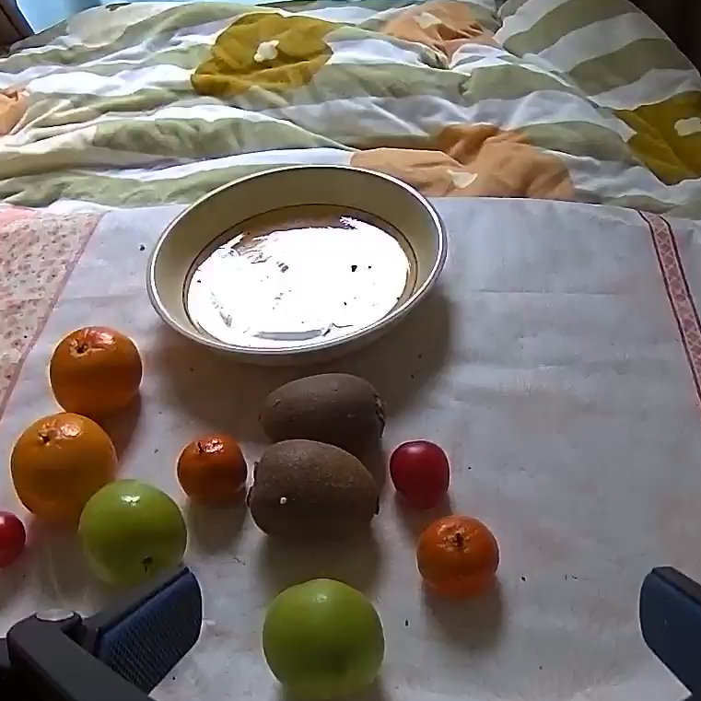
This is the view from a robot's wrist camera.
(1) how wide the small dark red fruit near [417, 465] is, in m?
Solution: 0.03
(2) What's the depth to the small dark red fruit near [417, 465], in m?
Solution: 0.35
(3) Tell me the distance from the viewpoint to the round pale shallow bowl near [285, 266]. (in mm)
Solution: 470
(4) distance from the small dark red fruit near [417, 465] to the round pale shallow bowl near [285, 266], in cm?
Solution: 20
